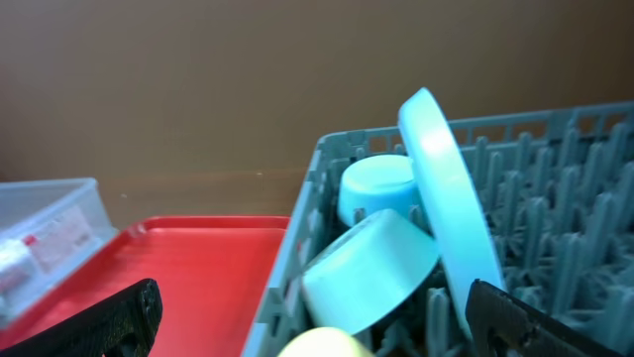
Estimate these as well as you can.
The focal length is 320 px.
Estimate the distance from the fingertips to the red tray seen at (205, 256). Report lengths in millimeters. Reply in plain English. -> 371 mm from the fingertips.
